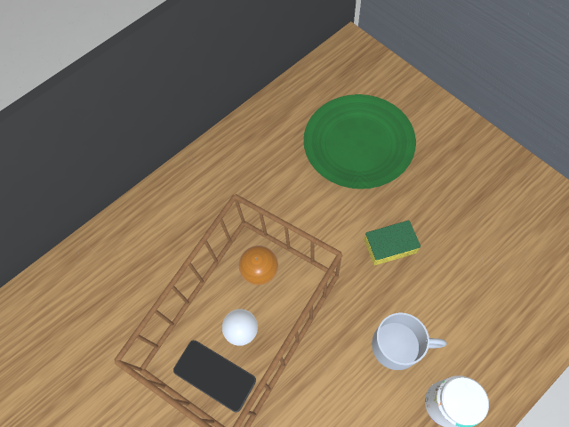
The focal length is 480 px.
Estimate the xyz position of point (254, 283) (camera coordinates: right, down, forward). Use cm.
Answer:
(-5.7, 13.4, 92.4)

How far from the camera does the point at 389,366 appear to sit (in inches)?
34.00

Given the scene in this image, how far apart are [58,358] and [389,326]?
64.2cm

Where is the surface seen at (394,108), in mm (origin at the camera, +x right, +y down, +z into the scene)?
(249, -239, 1098)

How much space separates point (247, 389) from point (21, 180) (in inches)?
21.57

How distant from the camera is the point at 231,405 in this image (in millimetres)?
868

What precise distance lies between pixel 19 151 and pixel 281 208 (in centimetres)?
50.6

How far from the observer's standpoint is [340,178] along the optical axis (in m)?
1.037

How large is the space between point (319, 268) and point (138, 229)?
39.7 cm

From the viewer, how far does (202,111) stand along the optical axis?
1060 millimetres

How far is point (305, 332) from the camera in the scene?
2.997 feet

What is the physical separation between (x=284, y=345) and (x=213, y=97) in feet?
1.855

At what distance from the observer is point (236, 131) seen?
3.670 feet

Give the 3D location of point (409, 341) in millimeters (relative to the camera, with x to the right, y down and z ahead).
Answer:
(232, 237, 902)

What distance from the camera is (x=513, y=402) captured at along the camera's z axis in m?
0.855

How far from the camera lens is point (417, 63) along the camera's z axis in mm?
1235

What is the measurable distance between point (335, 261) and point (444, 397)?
0.887ft

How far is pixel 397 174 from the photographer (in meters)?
1.027

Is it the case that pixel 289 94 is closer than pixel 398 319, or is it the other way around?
pixel 398 319
